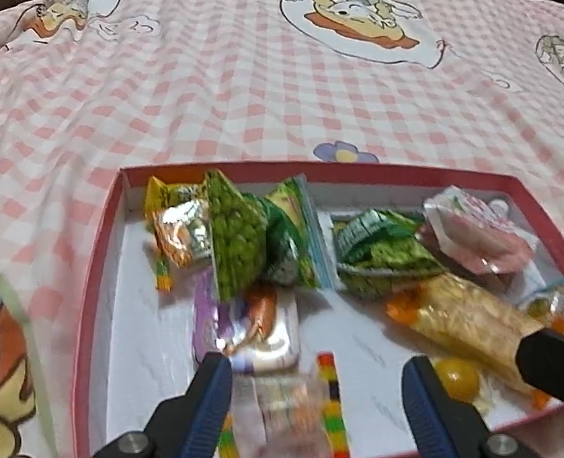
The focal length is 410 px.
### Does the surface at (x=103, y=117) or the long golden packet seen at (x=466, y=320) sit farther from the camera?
surface at (x=103, y=117)

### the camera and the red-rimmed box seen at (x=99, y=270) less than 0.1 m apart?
Nope

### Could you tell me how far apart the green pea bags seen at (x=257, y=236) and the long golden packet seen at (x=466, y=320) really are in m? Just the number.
0.112

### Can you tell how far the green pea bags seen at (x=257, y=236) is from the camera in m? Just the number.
0.176

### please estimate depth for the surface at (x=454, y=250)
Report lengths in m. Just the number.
0.218

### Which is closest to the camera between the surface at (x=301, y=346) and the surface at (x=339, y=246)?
surface at (x=301, y=346)

